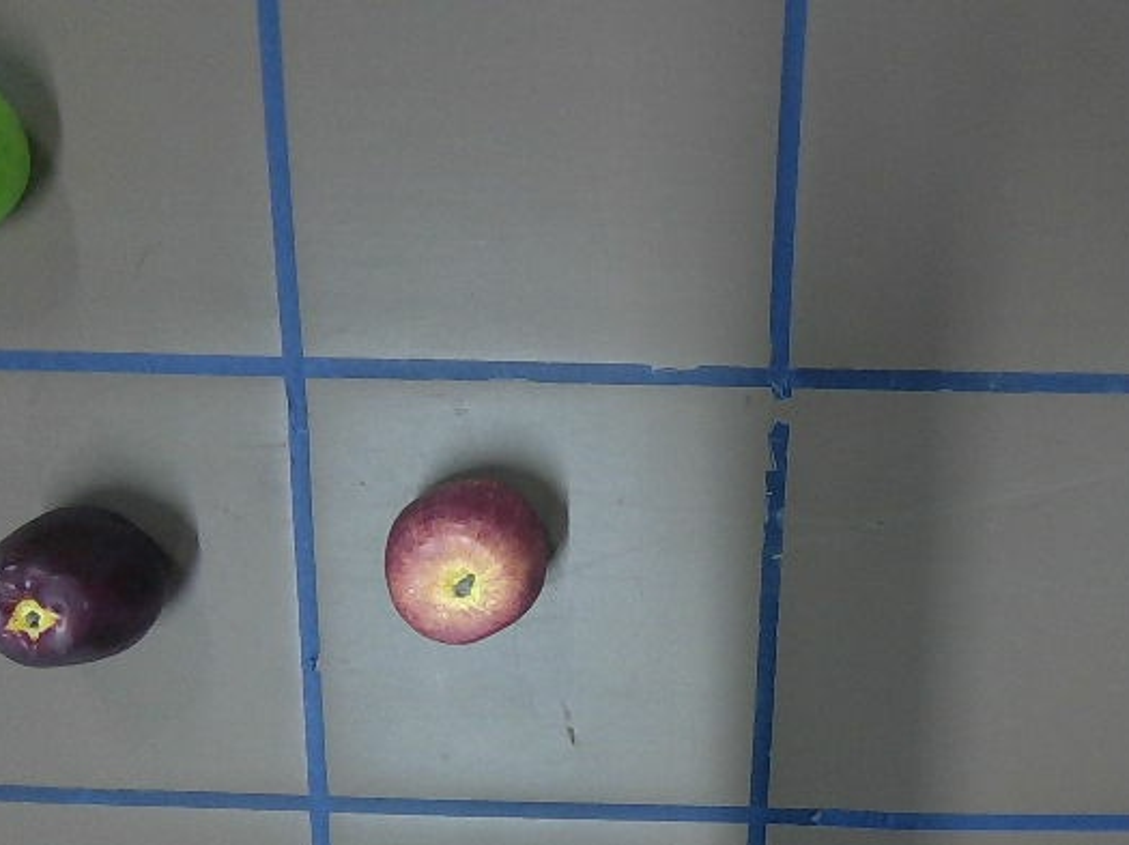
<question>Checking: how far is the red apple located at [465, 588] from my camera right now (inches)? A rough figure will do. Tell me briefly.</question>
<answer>Close to 18 inches.</answer>
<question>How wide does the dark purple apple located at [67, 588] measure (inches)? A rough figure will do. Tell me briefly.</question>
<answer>Close to 3 inches.</answer>
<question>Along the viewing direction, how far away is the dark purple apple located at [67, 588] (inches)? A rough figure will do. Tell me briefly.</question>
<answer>It's 17 inches away.</answer>
